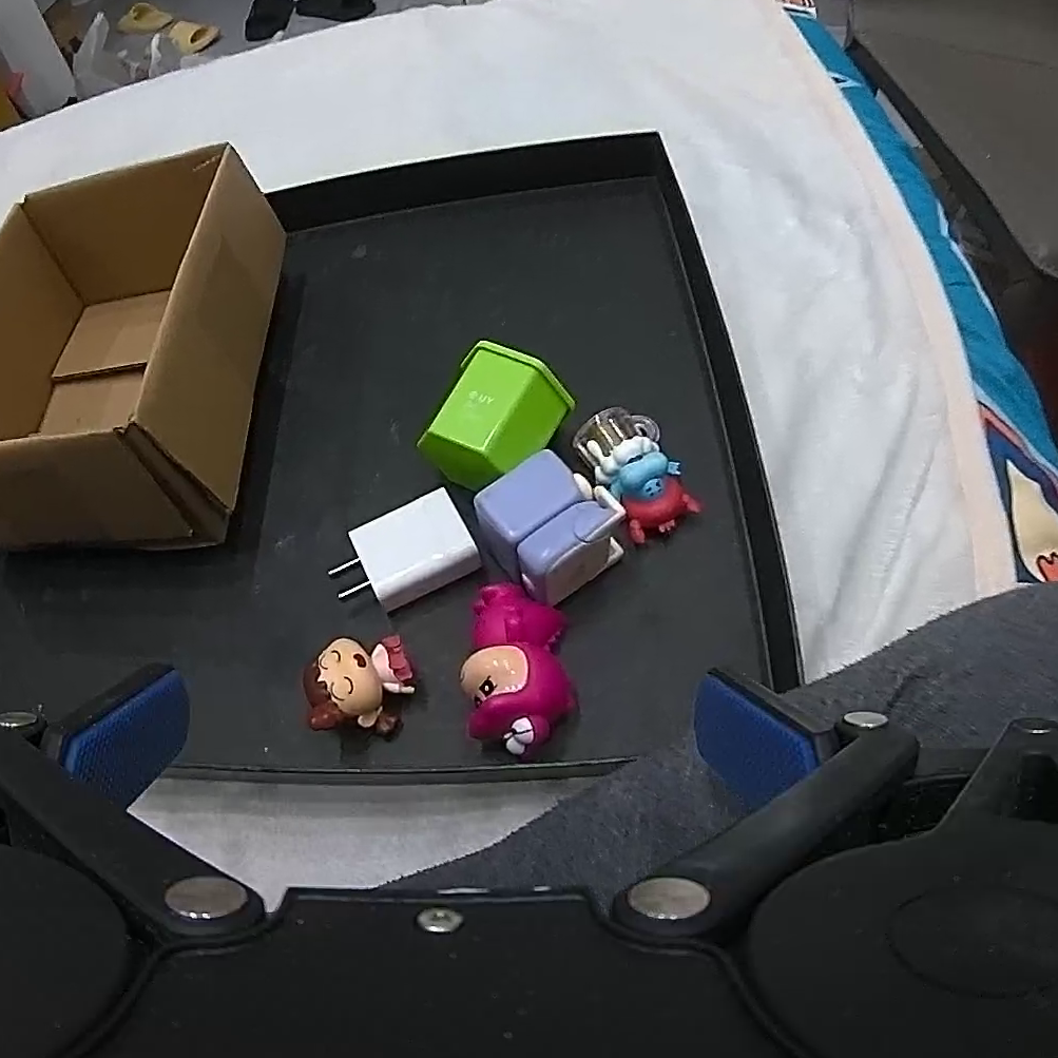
Input: If both sat the same distance from one lamp, which of the cardboard box at (79, 402) or the pink toy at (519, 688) would cast the smaller shadow?
[A] the cardboard box
[B] the pink toy
Output: B
Input: Which is nearer to bumping into the bottom border of the picture: the pink toy or the green cube at (507, 402)?
[A] the green cube
[B] the pink toy
Output: B
Input: Scanning upward from the bottom edge of the image, which of the green cube at (507, 402) or the pink toy do you hit last?
[A] the green cube
[B] the pink toy
Output: A
Input: If a robot planned a grasp for the pink toy assuming it was the size of the cardboard box at (79, 402), would it overestimate or underestimate the object's width?
[A] overestimate
[B] underestimate
Output: A
Input: If the cardboard box at (79, 402) is the target, which direction of camera turn would worsen the aim, left or right?
[A] left
[B] right
Output: B
